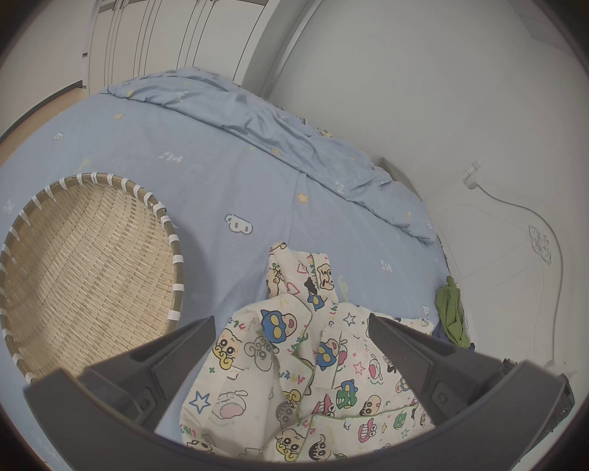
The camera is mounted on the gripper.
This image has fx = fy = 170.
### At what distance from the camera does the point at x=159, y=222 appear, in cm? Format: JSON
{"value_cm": 17.6}

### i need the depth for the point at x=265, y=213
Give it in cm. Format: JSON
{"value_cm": 33.7}

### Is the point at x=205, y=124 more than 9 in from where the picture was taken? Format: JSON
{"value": true}

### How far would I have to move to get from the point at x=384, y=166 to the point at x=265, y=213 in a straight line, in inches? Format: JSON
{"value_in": 55.2}

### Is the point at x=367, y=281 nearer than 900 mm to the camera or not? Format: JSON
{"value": true}

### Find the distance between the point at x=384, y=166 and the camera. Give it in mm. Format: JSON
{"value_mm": 1306}

